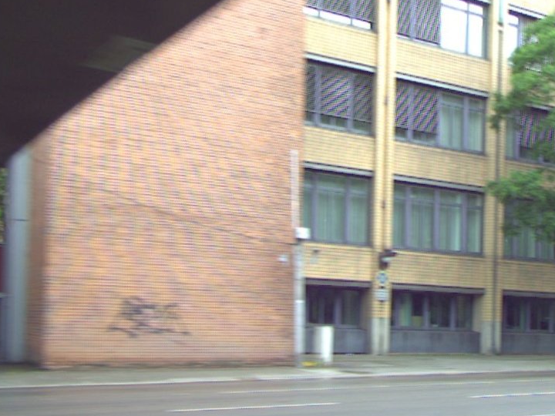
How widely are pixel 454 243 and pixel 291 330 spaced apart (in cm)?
1248

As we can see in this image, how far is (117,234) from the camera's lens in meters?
21.0

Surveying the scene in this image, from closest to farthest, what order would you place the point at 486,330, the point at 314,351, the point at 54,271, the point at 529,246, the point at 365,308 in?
the point at 54,271 → the point at 314,351 → the point at 365,308 → the point at 486,330 → the point at 529,246

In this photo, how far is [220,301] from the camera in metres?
22.1

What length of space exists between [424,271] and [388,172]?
166 inches

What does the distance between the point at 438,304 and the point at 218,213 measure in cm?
1395

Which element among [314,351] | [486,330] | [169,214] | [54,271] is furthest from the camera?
[486,330]

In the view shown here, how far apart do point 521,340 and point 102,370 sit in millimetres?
21294

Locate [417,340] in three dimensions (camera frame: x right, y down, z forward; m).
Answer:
(5.85, 5.26, 30.99)

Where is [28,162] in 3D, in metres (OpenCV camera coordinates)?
(-7.40, -1.25, 23.34)

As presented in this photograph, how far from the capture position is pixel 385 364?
2280 cm

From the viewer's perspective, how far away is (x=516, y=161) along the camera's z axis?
3412 cm

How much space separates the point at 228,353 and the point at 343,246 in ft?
29.6

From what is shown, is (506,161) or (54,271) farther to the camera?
(506,161)

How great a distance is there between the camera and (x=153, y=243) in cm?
2137

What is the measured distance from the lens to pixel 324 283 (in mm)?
29960

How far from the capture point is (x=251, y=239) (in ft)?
74.5

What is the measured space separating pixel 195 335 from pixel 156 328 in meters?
1.21

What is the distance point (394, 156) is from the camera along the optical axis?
102 feet

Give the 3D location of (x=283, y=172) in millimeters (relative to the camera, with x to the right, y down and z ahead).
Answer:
(192, -1019, 23361)

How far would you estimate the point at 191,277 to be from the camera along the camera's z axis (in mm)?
21751

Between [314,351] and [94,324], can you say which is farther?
[314,351]

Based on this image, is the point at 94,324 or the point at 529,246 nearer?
the point at 94,324
